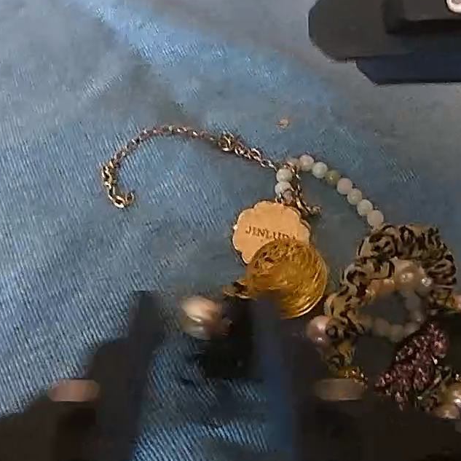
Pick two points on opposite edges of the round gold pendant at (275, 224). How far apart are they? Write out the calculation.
Physical size ≈ 2.3 cm
Edge pixels: (232, 241), (299, 216)
Size in the image = √((299 - 232)² + (241 - 216)²) = 72 px
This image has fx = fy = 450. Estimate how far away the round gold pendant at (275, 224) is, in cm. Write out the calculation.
Distance from the camera = focal length × physical size / size in the image = 450 × 2.3 / 72 = 14.4 cm
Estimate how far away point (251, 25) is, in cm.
21.3
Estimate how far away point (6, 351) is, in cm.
11.5
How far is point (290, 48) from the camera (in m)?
0.21
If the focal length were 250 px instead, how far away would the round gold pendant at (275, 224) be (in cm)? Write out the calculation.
Distance from the camera = focal length × physical size / size in the image = 250 × 2.3 / 72 = 8.0 cm
